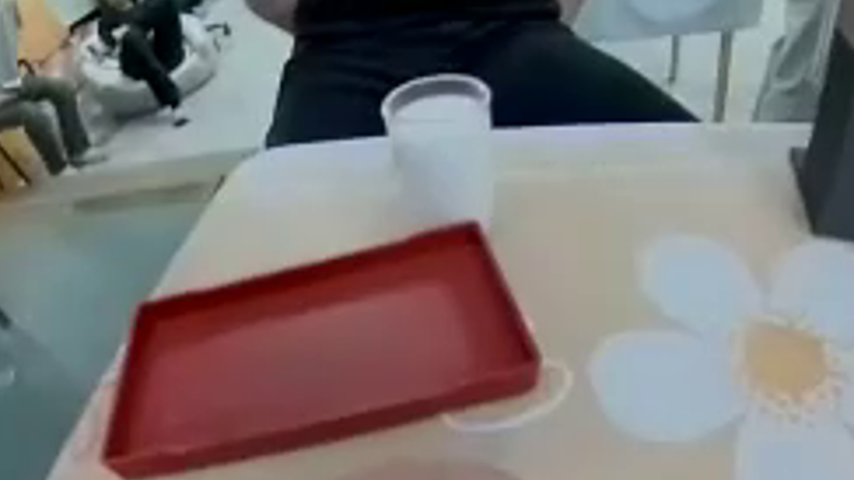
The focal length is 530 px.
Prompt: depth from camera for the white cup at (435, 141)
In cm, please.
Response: I'd estimate 25.3 cm.

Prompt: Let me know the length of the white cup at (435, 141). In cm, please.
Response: I'd put the white cup at (435, 141) at 8.0 cm.

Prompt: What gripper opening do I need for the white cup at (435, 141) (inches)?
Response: About 1.9 in, judging by the image.

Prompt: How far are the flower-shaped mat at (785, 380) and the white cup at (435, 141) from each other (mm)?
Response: Estimated: 195 mm.

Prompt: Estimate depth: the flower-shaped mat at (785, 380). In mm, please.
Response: 199 mm.

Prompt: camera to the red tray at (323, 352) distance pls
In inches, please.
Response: It's about 9.9 in away.

